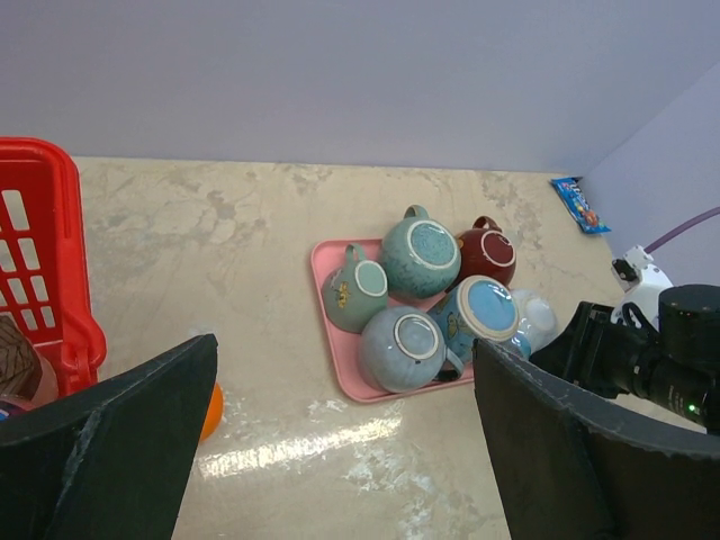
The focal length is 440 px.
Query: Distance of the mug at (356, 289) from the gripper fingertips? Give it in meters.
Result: It measures 0.369 meters.
